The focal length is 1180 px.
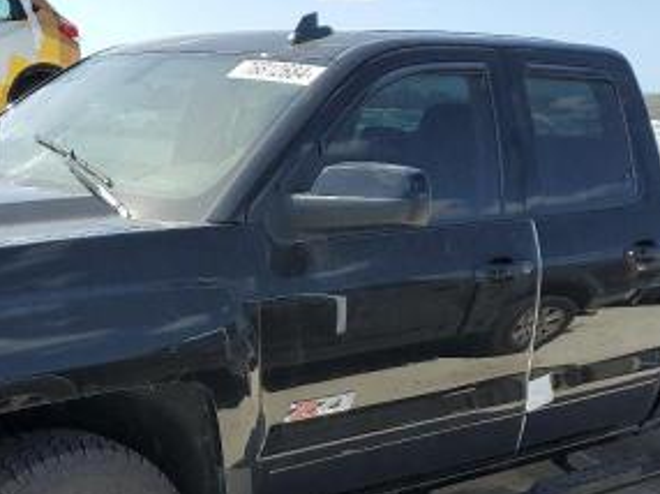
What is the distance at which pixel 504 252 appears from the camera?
3796mm

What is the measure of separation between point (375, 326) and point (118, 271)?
86 cm

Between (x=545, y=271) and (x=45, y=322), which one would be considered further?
(x=545, y=271)

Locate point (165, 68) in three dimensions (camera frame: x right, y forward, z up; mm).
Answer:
(-551, 3962, 593)

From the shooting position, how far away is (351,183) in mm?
3160

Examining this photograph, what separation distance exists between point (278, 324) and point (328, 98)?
0.71m

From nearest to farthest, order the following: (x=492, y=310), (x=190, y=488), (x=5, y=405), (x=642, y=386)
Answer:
1. (x=5, y=405)
2. (x=190, y=488)
3. (x=492, y=310)
4. (x=642, y=386)

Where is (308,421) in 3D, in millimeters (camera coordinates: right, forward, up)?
(-62, 3329, -494)

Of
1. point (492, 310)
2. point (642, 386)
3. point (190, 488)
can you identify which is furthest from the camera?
point (642, 386)

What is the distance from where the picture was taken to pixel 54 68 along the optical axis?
1099 centimetres

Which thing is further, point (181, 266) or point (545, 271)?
point (545, 271)

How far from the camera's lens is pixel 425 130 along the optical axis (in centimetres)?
377

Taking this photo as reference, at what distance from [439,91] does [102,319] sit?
151cm

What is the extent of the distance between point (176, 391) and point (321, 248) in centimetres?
59

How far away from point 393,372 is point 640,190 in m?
1.43

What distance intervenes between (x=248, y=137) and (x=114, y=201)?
16.8 inches

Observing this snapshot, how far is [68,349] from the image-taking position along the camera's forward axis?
2732 mm

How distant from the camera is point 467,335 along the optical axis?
3.70m

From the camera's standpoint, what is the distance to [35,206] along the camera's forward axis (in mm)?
3190

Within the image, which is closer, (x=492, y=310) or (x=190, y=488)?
(x=190, y=488)

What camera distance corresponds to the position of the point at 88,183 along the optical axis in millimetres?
3453

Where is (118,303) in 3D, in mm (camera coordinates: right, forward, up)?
(-518, 2860, -137)

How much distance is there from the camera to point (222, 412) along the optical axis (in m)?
3.08
